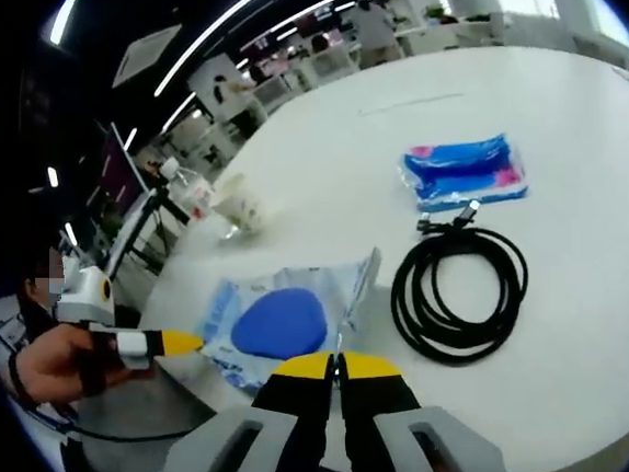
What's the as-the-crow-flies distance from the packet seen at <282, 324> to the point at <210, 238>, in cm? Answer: Approximately 34.4 centimetres.
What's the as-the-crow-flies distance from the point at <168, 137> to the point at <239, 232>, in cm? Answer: Approximately 520.2 centimetres.
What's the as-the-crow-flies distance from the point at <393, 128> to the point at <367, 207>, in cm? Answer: Approximately 19.5 centimetres.
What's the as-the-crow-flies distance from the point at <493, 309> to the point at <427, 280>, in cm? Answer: Approximately 6.3 centimetres.
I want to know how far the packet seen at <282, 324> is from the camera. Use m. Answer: 0.179 metres or so.
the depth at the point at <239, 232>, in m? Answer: That's 0.397 metres.
